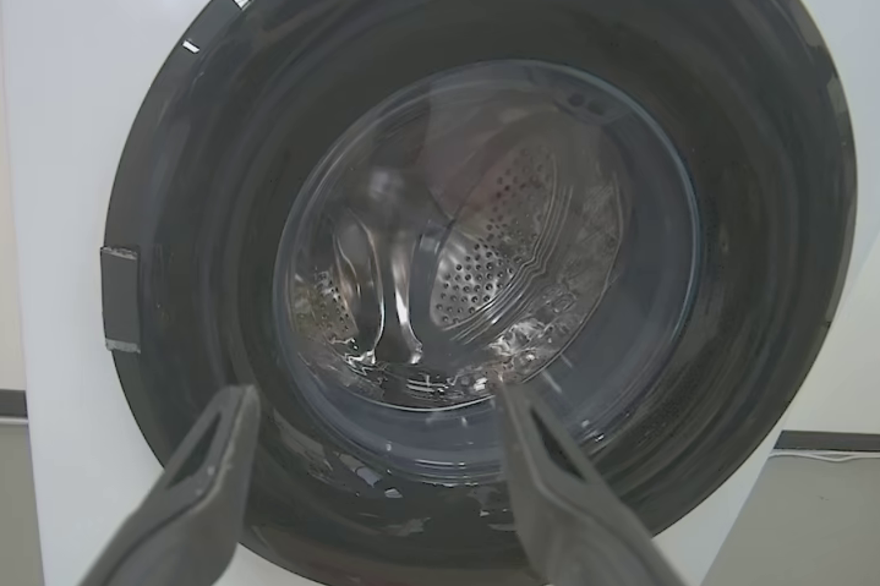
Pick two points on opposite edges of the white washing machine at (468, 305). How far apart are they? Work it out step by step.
True span ≈ 54.8 cm
Edges: (22, 305), (836, 305)
Apparent span = 836 - 22 = 814 px
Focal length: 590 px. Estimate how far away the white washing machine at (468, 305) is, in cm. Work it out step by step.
Depth = focal length · true span / apparent span = 590 · 54.8 / 814 = 39.7 cm
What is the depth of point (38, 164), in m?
0.330
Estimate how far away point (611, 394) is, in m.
0.462
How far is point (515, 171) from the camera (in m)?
0.405
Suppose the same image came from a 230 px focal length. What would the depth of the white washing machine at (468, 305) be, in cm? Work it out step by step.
Depth = focal length · true span / apparent span = 230 · 54.8 / 814 = 15.5 cm
